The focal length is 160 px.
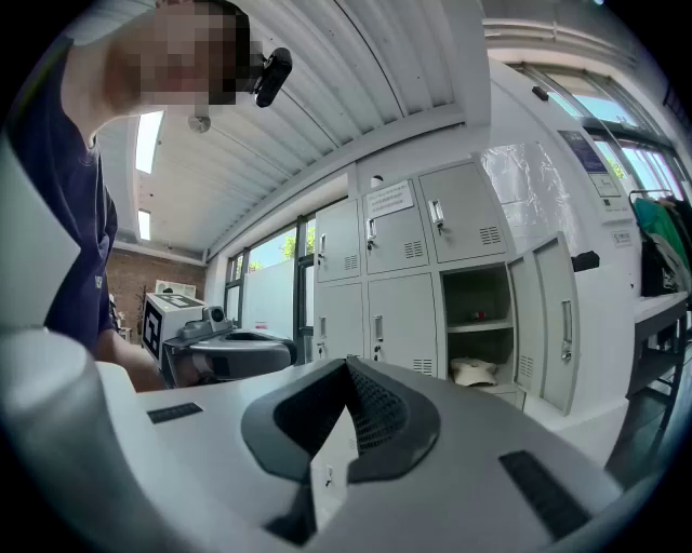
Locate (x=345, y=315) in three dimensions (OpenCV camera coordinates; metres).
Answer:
(-0.009, 0.182, 0.723)

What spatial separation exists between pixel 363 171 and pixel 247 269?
2722 mm

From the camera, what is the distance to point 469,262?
489 millimetres

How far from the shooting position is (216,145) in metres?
1.129

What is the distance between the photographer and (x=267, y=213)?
6.990 feet

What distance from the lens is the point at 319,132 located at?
126.1 centimetres

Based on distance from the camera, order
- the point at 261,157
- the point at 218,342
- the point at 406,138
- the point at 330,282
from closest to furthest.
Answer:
the point at 218,342, the point at 330,282, the point at 406,138, the point at 261,157

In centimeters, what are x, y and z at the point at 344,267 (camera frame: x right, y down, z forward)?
(-1.4, -4.0, 77.1)

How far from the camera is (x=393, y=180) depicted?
70.3cm

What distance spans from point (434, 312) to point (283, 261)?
2074mm

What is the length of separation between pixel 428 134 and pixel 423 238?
1.246 m

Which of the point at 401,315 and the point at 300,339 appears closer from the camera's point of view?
the point at 401,315

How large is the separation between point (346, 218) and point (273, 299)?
185.2 cm

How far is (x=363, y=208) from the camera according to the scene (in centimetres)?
76.5

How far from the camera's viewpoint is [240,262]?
3085mm

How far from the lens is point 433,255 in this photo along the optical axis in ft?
1.854

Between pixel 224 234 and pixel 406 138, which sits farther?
pixel 224 234

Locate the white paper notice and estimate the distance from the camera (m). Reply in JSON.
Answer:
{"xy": [390, 199], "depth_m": 0.693}
